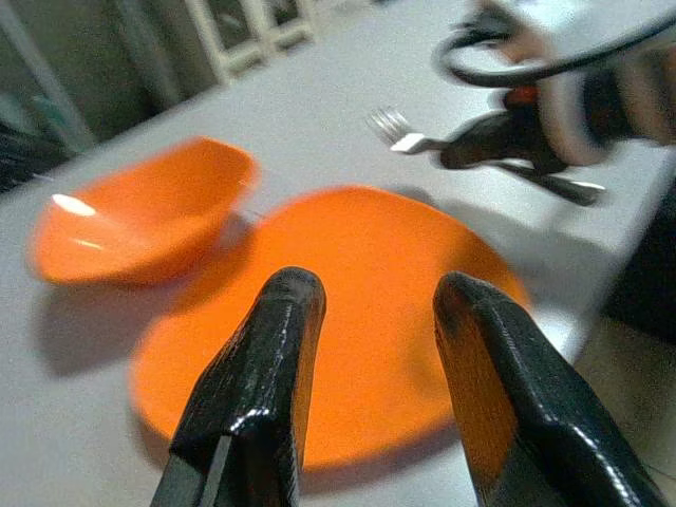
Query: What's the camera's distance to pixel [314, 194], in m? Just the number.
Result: 0.340
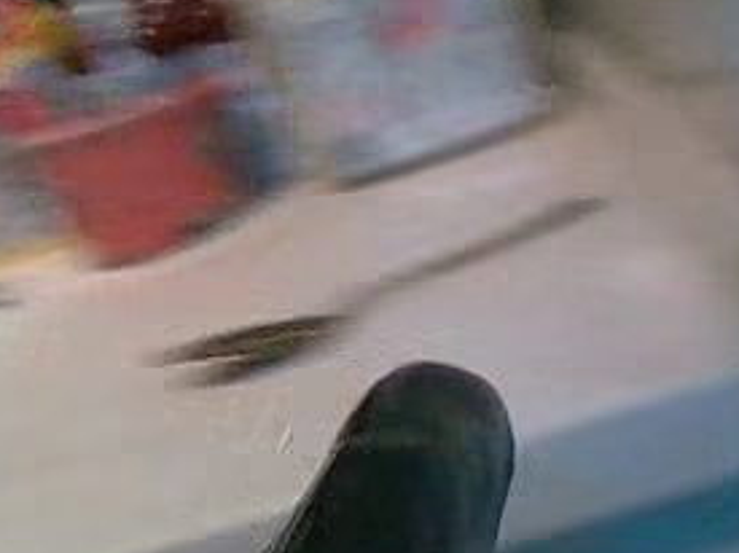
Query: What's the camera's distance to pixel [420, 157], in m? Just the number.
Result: 0.614
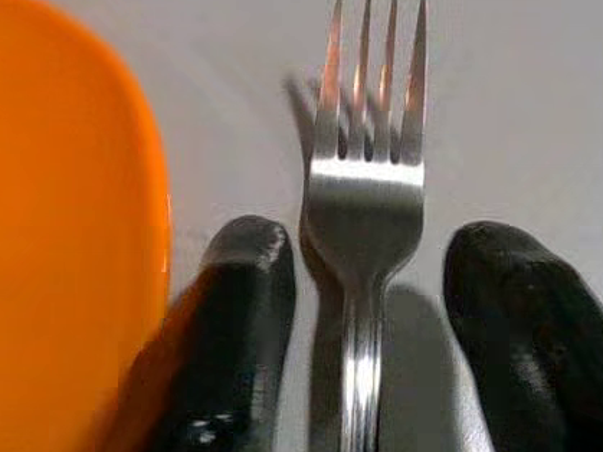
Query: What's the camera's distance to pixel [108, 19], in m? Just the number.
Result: 0.156
